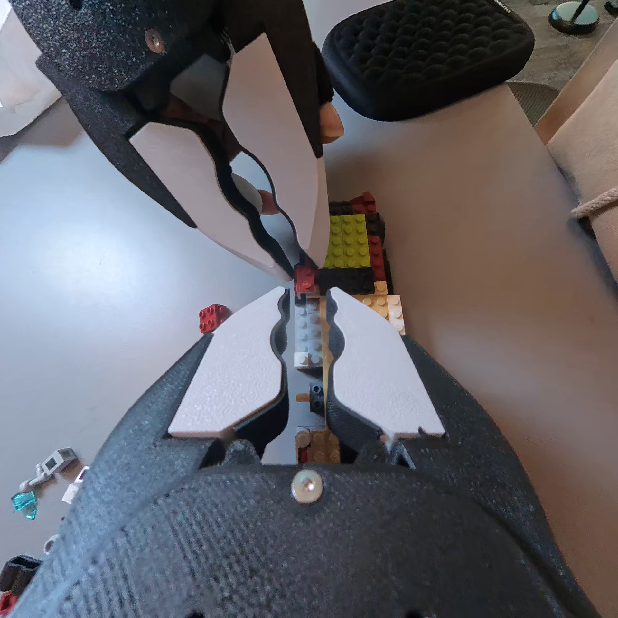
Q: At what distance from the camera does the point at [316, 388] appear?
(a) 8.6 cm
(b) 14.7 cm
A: b
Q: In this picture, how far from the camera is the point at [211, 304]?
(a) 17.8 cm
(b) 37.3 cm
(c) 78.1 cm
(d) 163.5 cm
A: a
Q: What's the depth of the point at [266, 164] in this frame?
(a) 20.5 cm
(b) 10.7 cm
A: b
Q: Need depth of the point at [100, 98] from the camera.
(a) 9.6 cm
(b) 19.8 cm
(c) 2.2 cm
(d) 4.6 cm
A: a
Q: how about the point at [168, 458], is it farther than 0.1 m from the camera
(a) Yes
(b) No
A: b
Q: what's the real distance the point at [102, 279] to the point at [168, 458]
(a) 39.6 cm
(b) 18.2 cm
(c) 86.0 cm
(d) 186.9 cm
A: b
